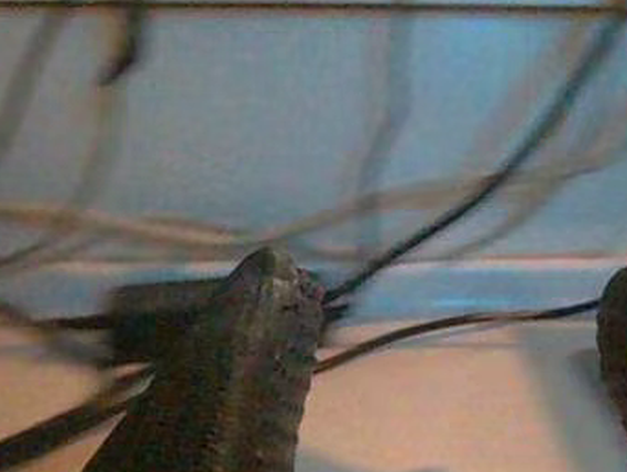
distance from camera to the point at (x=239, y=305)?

3 in

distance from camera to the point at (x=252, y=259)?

4 in

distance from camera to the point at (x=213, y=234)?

19 in

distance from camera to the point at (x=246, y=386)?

3 in

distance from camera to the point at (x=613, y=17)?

17 in

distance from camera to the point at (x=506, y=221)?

19 in

